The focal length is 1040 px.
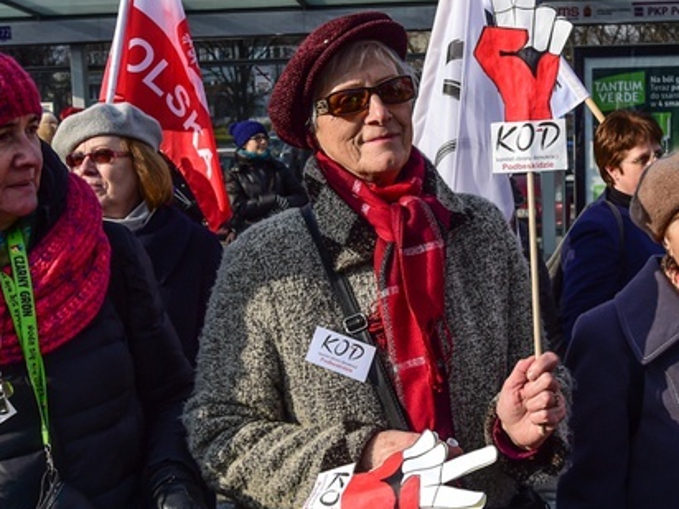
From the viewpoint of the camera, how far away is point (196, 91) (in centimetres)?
539

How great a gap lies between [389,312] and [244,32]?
23.4 feet

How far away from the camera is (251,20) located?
28.7ft

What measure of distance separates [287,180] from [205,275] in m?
4.69

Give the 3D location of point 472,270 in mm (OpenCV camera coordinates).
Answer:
(264, 33, 2074)

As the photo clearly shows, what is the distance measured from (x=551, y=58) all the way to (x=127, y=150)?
71.1 inches

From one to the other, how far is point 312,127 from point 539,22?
499 mm

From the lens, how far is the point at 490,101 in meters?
5.38

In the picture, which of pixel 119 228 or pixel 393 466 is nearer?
pixel 393 466

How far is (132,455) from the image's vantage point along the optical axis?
212 centimetres

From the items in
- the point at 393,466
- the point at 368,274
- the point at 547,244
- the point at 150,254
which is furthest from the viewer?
the point at 547,244

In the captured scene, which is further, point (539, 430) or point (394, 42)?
point (394, 42)

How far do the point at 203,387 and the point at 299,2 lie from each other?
7046 mm

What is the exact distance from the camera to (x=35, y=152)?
2.09 m

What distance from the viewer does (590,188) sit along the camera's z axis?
803 centimetres

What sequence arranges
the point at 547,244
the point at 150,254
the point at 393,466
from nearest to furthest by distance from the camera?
the point at 393,466 < the point at 150,254 < the point at 547,244

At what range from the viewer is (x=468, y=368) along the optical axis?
2.00 m

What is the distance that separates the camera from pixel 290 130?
217 centimetres

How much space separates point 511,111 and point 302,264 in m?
0.50

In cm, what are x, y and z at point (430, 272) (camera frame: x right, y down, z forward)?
(17, 3, 196)

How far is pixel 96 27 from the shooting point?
8705 mm

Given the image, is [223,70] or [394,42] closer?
[394,42]

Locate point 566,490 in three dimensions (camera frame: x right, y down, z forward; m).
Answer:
(0.47, 0.49, 2.13)
